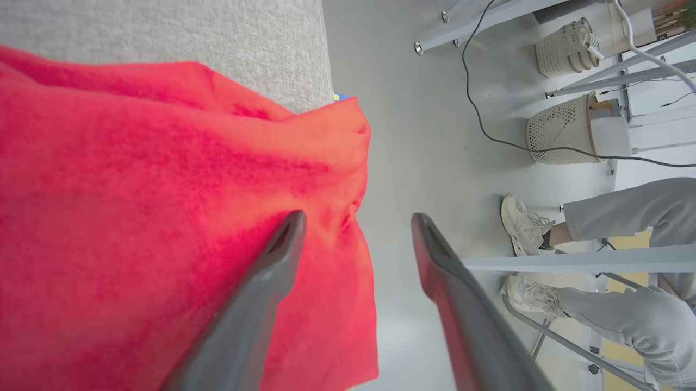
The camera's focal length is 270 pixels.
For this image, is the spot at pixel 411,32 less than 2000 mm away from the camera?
yes
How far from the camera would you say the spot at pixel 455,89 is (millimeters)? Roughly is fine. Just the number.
973
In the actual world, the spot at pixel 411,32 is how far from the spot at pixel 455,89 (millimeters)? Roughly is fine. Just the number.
261
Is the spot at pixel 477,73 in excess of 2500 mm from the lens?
no
